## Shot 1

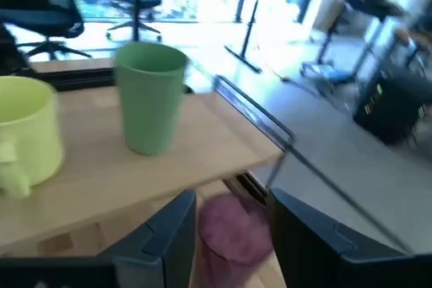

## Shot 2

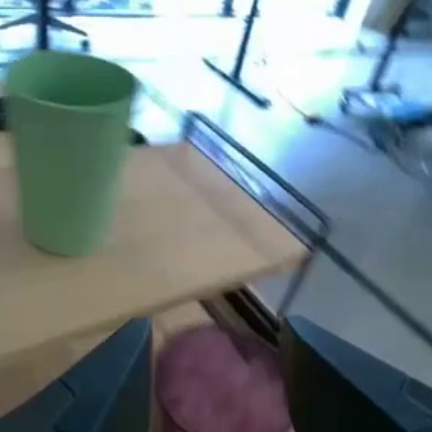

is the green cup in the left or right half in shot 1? Left.
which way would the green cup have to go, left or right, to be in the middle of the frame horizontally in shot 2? Right.
